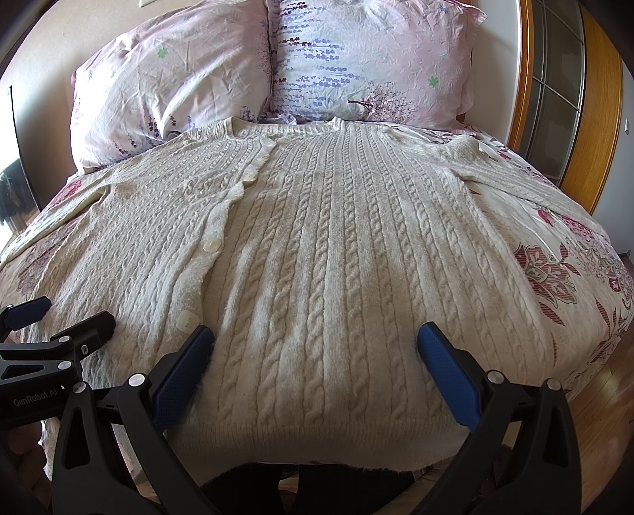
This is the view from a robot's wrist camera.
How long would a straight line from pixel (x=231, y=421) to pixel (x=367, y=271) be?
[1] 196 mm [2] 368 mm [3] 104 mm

3

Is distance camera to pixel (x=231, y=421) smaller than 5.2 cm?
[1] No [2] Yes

1

